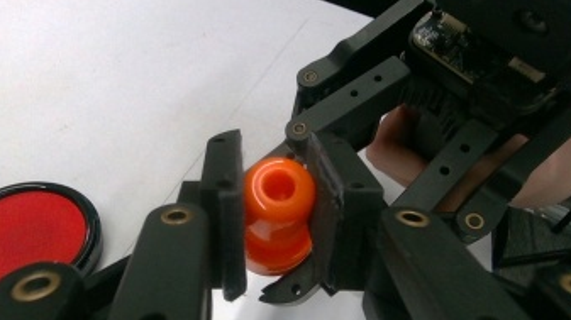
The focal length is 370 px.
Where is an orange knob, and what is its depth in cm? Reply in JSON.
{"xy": [280, 193], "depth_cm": 10.3}
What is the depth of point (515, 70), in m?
0.11
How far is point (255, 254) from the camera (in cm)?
10.5
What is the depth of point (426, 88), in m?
0.13
